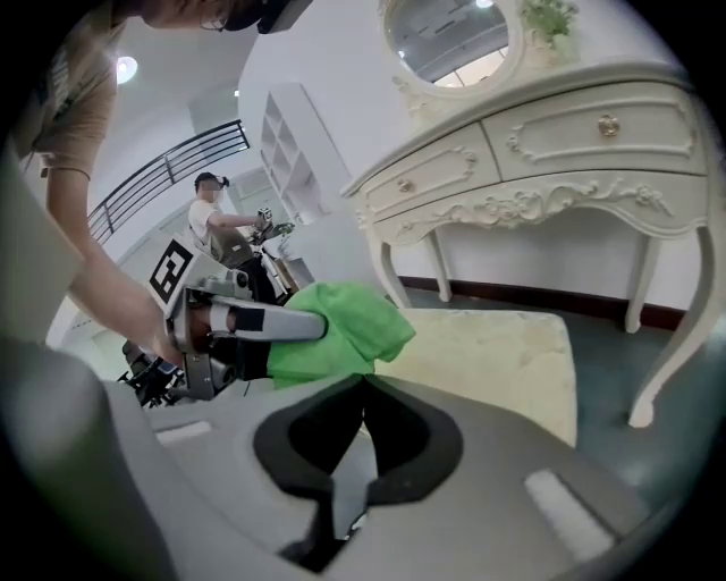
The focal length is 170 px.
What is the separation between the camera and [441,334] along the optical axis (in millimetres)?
263

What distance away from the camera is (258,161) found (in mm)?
2438

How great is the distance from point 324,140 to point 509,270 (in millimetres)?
1465

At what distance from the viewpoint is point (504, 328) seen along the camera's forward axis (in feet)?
0.69

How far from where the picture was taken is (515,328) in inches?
7.78

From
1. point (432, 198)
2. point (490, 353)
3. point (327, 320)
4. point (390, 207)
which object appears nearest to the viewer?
point (327, 320)

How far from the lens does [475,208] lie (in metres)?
0.30

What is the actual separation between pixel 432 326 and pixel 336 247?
39.57 inches

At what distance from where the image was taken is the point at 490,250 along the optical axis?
27.79 inches

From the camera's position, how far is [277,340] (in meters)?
0.14

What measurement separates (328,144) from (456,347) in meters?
1.48

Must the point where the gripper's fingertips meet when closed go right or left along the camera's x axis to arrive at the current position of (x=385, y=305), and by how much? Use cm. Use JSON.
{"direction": "right", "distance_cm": 2.8}

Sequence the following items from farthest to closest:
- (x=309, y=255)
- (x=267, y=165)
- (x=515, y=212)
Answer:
(x=267, y=165) → (x=309, y=255) → (x=515, y=212)

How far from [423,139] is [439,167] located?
0.230 feet

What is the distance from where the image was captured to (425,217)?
404mm

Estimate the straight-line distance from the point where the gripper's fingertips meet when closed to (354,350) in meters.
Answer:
0.05

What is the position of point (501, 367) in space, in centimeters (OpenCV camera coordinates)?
(17.1, 9.8, 16.7)

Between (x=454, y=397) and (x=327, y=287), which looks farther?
(x=327, y=287)

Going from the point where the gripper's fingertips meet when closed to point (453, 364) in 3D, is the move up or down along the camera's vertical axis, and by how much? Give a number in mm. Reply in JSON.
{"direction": "down", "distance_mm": 52}

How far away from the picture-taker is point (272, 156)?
134.6 centimetres

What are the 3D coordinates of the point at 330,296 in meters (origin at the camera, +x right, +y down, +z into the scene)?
(-0.033, 0.009, 0.168)

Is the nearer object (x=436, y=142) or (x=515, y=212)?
(x=515, y=212)

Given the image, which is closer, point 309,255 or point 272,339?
point 272,339

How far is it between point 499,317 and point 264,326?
1.039ft

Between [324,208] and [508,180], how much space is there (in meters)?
1.77

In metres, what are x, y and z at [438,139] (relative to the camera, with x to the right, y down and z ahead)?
(0.154, -0.310, 0.272)

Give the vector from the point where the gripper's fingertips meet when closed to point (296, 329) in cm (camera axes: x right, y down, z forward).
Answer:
(-5.2, -1.7, 3.4)
